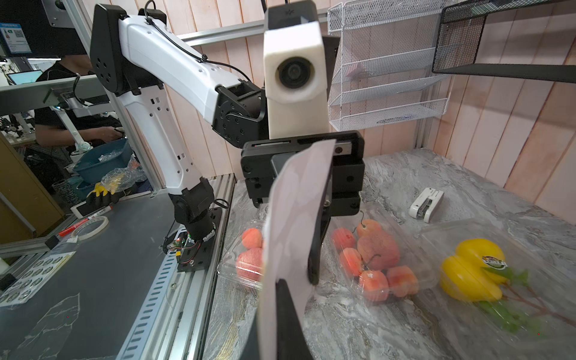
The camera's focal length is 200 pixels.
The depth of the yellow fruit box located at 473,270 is 28.6 centimeters.
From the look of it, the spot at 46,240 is 58.8 centimeters from the camera.
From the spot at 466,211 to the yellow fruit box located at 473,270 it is 23.9 centimeters.
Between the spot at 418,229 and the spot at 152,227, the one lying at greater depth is the spot at 152,227.
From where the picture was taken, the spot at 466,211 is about 46.1 centimeters away.
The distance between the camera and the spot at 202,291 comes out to 39.8 centimeters.
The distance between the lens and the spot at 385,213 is 47.8 centimeters.
